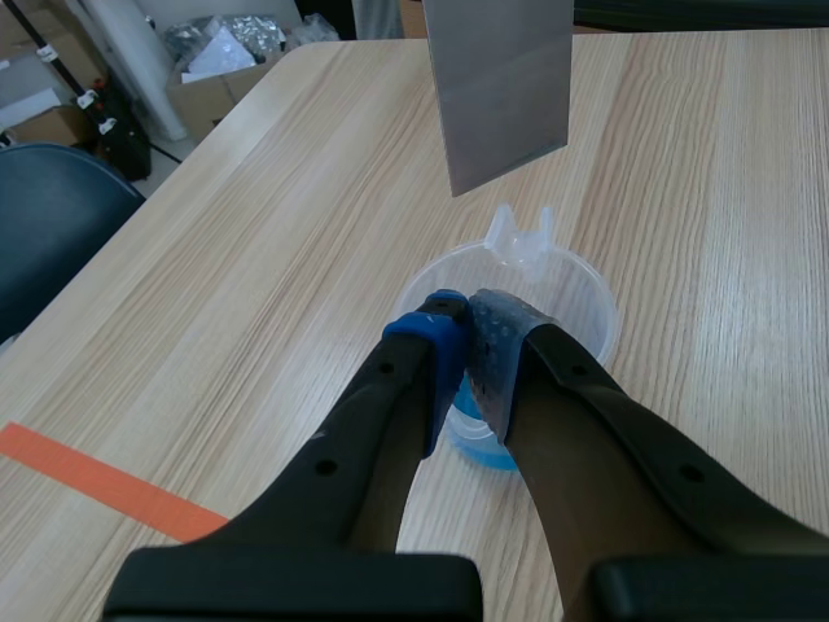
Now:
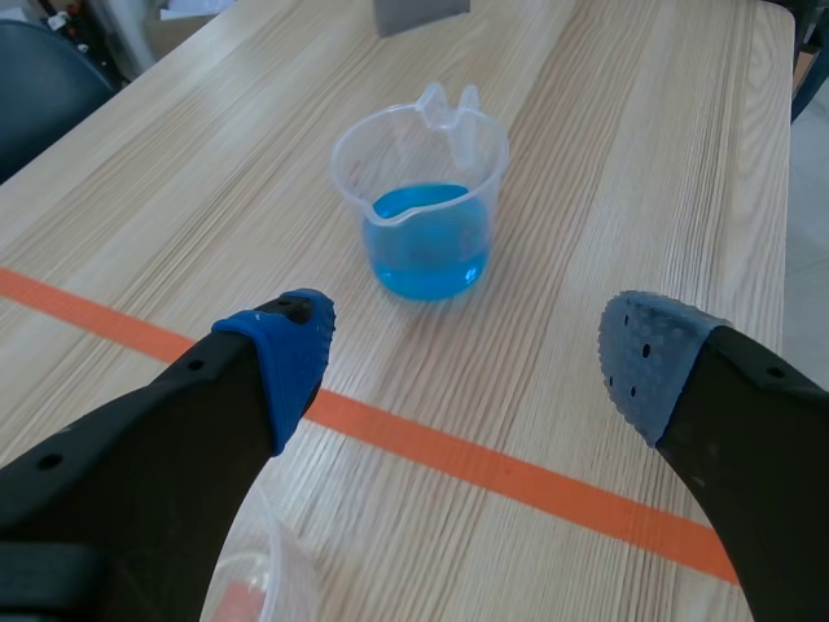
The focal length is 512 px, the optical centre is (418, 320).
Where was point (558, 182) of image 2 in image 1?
[648, 286]
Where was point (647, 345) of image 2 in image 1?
on the gripper
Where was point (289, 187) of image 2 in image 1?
[334, 311]
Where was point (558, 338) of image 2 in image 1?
hidden
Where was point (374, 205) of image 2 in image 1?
hidden
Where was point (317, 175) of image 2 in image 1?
[365, 294]
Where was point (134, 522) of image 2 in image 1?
on the gripper
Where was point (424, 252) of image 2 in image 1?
hidden
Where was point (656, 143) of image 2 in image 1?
[758, 224]
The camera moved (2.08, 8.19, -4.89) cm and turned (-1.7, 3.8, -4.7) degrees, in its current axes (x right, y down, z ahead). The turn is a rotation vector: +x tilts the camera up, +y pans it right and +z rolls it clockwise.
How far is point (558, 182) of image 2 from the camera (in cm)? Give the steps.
Match in image 1: (648, 286)
Lens distortion: small
Corrected for the turn = (648, 286) rotated by (1.7, -3.8, 4.7) degrees = (611, 289)
Shift in y = 289 - 182 = 107 px
Pixels from centre = 289 - 320 = -31 px
Depth = (focal length · move down - pixels from centre · move ahead) / shift = (512 · 8.19 - (-31) · (-4.89)) / 107 = (4193.28 - 151.59) / 107 = 4041.69 / 107 = 37.8 cm
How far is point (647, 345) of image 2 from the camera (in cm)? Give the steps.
Match in image 1: it moves with the camera, so can't triangulate
Estimated depth ≈ 10.9 cm
